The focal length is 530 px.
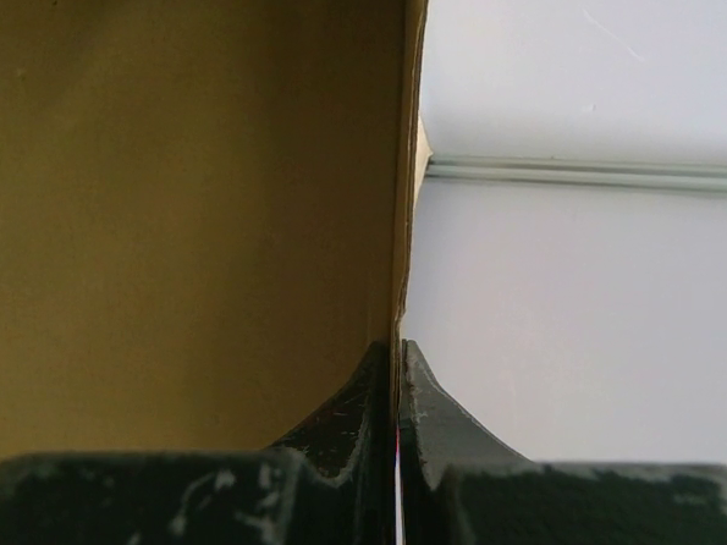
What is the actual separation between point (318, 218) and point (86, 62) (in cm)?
8.8

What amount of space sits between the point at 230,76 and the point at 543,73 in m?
0.549

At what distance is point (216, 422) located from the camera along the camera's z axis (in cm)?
17.1

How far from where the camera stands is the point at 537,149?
731mm

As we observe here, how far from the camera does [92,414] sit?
0.174 m

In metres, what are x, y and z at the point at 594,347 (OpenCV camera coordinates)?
(0.279, 0.091, 0.614)

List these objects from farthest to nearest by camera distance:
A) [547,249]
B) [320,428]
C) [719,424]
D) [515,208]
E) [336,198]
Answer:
[515,208] > [547,249] > [719,424] > [336,198] > [320,428]

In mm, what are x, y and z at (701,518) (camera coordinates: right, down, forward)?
(20, 15, 29)

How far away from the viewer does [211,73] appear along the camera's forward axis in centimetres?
16.5

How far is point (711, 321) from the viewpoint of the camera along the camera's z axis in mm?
584

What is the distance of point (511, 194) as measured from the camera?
0.754 m

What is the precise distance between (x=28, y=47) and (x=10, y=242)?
61mm

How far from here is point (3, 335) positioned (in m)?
0.177

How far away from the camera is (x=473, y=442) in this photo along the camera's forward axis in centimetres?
7.7

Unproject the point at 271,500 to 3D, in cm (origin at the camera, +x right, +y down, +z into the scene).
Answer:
(-0.5, 1.4, 3.2)

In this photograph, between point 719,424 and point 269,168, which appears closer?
point 269,168

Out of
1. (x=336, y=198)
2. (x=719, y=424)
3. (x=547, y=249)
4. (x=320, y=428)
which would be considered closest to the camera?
(x=320, y=428)

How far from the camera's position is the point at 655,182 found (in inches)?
26.92

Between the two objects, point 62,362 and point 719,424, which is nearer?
point 62,362

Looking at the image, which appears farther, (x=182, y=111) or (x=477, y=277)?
(x=477, y=277)

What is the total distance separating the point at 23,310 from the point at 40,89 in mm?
70

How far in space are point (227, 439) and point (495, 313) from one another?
546mm

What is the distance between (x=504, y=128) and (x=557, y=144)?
7.8cm
